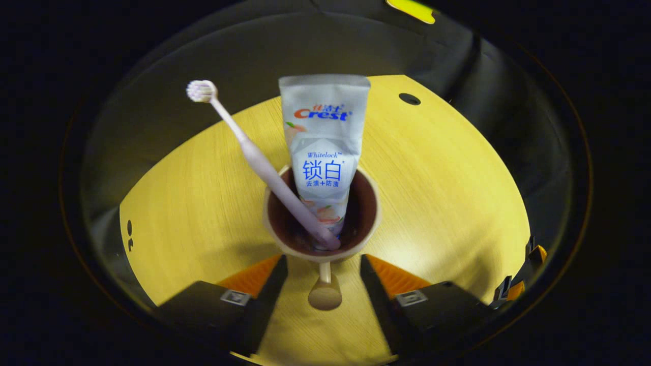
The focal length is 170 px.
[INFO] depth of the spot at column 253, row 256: 174 mm
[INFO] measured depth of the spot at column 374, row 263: 121 mm
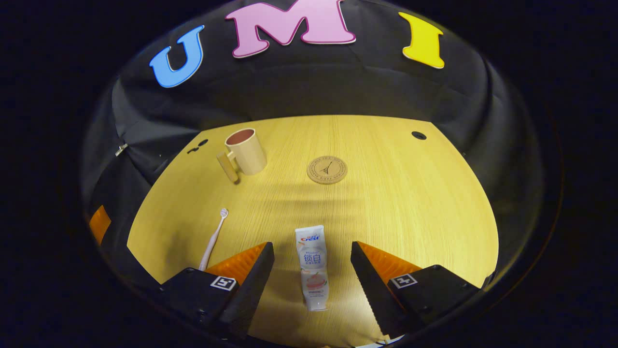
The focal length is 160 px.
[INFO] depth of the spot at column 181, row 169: 441 mm
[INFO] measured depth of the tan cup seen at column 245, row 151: 333 mm
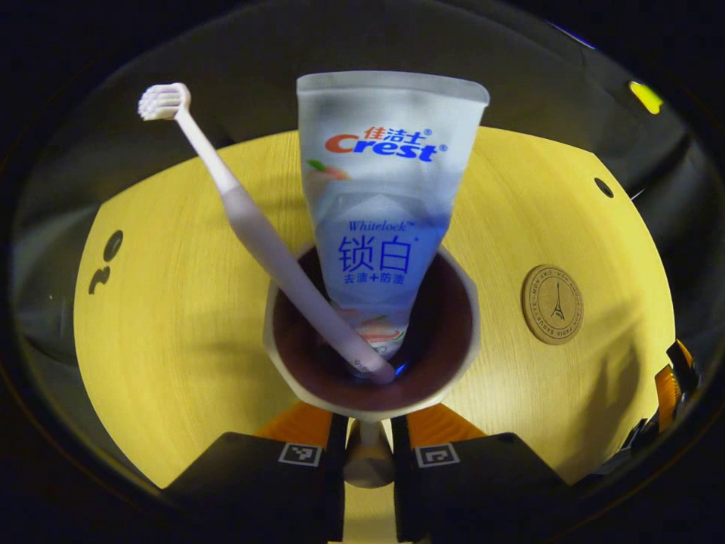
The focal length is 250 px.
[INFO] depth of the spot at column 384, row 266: 69 mm
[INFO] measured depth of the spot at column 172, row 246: 200 mm
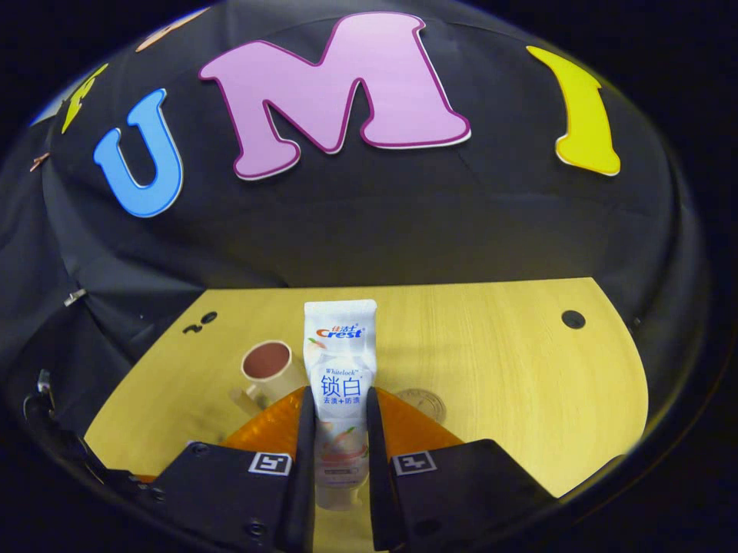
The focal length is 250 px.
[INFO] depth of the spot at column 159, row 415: 277 mm
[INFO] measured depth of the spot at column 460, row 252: 452 mm
